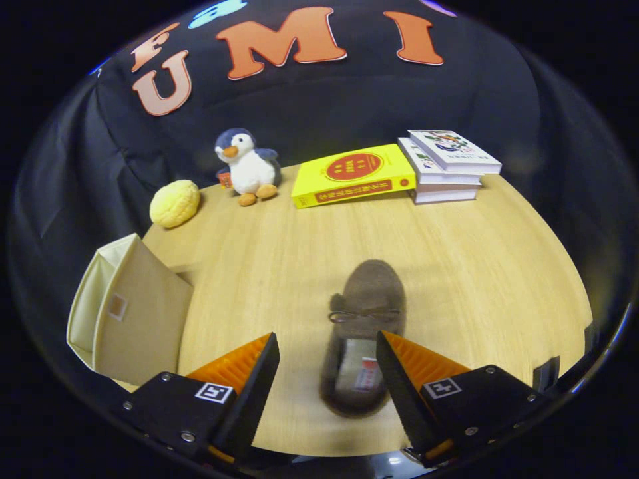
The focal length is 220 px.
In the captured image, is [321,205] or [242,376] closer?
[242,376]

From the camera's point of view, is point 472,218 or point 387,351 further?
point 472,218

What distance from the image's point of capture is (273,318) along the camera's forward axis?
308 mm

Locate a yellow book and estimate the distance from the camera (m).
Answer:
(352,176), 0.439 m

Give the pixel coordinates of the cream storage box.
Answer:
[124, 313]

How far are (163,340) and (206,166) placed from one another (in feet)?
2.527

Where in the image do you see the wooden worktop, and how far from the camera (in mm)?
(478,279), 268 mm

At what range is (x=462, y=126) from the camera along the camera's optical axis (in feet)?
1.679

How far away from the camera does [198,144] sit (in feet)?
2.238

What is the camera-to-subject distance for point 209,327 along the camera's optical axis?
315 mm

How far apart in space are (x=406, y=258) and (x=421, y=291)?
0.224ft

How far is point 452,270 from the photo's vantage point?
0.960 ft

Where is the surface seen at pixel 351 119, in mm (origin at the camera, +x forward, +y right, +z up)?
(578, 93, 429)

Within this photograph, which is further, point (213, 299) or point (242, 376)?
point (213, 299)

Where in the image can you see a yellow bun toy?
(176, 203)

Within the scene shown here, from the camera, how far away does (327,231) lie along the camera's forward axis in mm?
410

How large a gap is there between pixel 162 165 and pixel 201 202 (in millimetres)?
459

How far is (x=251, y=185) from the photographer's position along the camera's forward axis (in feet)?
1.683

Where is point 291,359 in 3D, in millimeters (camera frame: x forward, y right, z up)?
(254, -40, -186)

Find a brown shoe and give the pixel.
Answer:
[365,332]

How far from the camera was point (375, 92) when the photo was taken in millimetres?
493

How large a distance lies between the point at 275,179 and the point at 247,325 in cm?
41.6

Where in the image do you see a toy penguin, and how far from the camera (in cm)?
(247, 165), 49.4 cm
